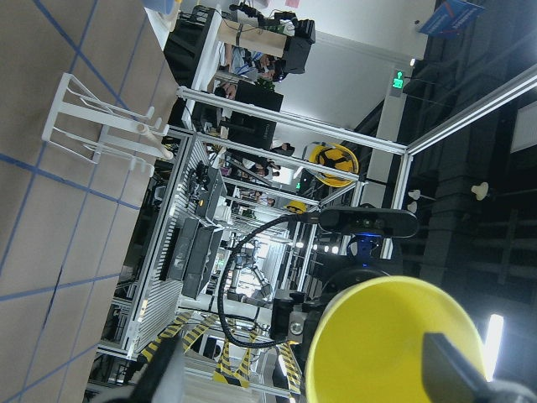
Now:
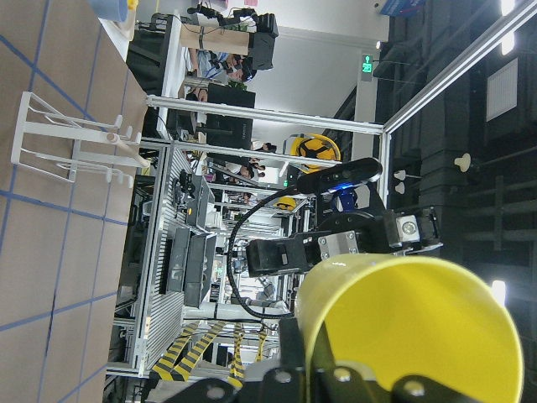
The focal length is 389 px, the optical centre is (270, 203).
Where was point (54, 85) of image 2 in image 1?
[93, 68]
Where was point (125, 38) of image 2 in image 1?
[166, 28]
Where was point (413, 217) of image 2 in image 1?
moved
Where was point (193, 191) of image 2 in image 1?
[207, 183]
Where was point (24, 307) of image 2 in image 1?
[33, 279]
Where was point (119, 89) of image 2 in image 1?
[152, 77]
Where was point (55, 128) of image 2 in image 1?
[89, 112]
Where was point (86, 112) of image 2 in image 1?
[118, 97]
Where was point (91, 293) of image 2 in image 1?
[95, 272]
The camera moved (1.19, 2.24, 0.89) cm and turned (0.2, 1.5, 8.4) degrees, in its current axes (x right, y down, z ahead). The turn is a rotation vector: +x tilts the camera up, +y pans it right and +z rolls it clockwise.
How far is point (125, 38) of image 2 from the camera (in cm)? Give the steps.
In image 1: (166, 28)
Lens distortion: small
Corrected for the turn = (166, 28) rotated by (-0.2, -1.5, -8.4) degrees = (131, 46)
Parallax in y = 46 − 38 = 8 px, too small to triangulate
Estimated depth ≈ 125.2 cm
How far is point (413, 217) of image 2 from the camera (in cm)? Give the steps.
In image 1: it moved, so can't triangulate
Estimated depth ≈ 32.2 cm
